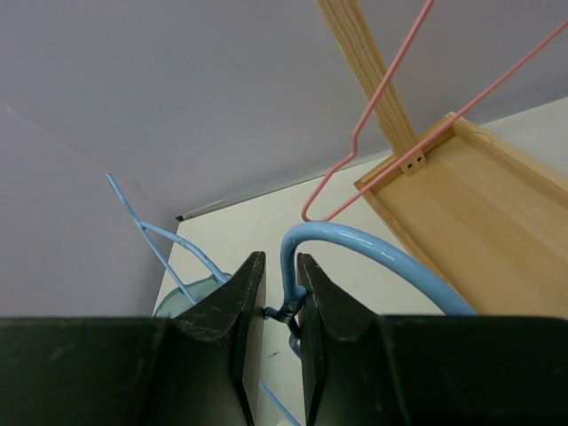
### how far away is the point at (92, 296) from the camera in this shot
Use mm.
Looks like 851 millimeters.

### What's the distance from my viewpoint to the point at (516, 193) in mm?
It's about 567 millimeters away.

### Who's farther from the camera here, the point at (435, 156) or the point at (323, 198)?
The point at (323, 198) sits farther back.

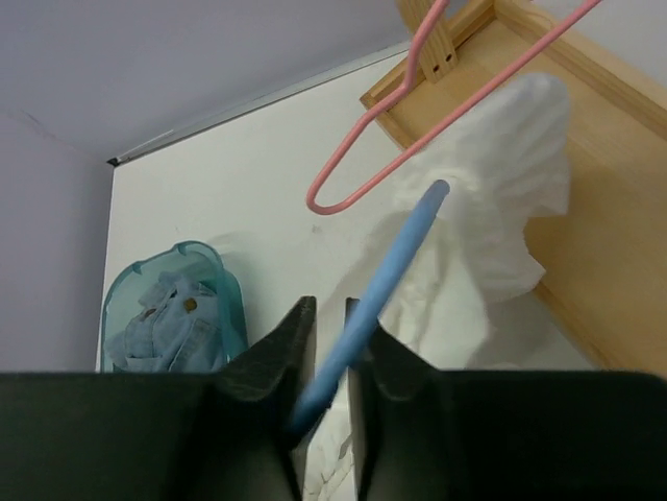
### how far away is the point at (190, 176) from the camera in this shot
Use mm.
Looks like 784 millimeters.

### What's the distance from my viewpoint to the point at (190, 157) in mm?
It's about 800 millimeters away.

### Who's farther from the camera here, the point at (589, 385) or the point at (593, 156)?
The point at (593, 156) sits farther back.

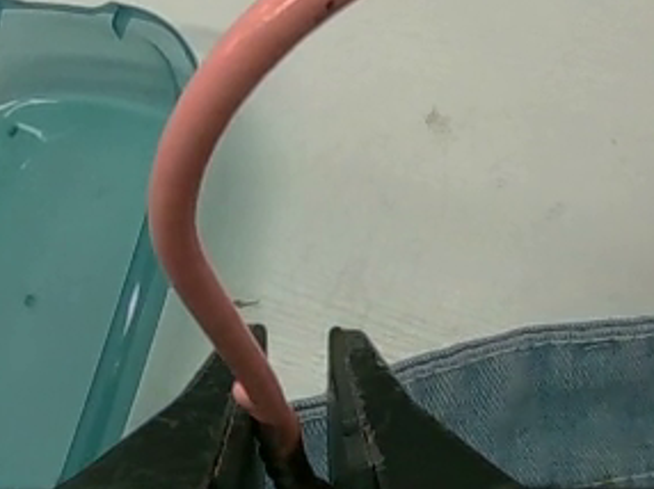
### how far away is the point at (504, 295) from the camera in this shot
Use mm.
Looks like 526 millimeters.

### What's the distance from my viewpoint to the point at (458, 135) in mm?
It's about 564 millimeters away.

